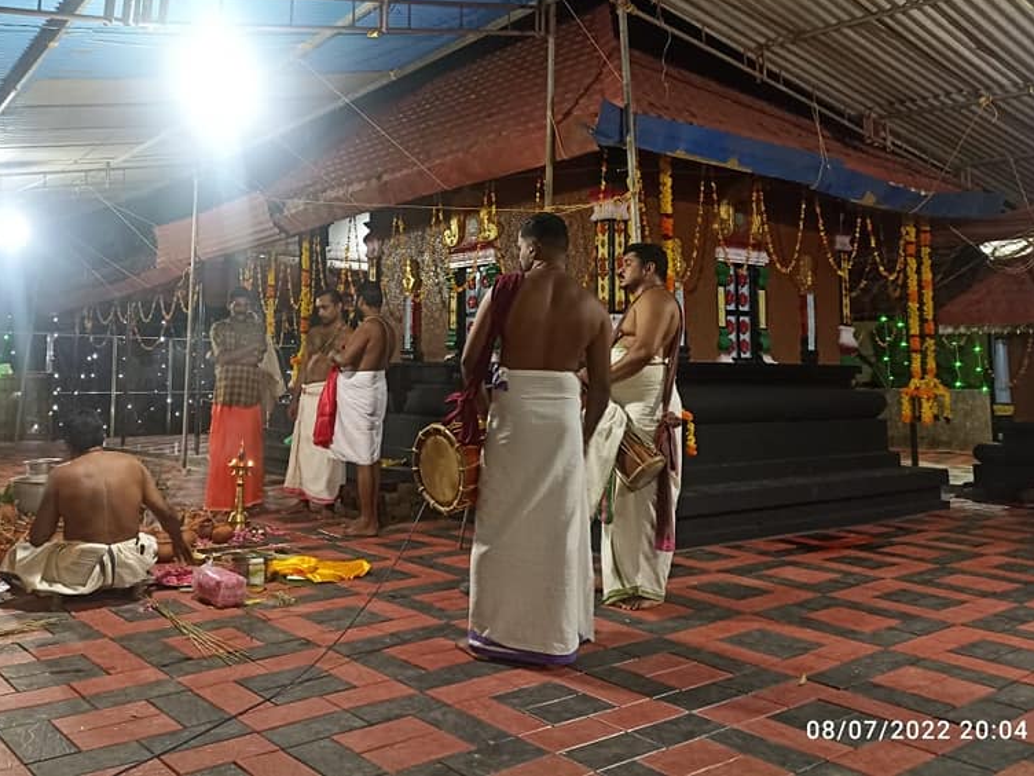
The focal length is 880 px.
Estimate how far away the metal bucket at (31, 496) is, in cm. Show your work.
Edges: (29, 475), (29, 516)
Actual span ≈ 32.9 cm
Span in the image = 516 − 475 = 41 px
Depth = focal length × actual span ÷ span in the image = 880 × 32.9 ÷ 41 = 706.1 cm
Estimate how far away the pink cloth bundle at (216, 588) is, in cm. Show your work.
Edges: (191, 585), (247, 585)
Actual span ≈ 30.7 cm
Span in the image = 247 − 191 = 56 px
Depth = focal length × actual span ÷ span in the image = 880 × 30.7 ÷ 56 = 482.4 cm
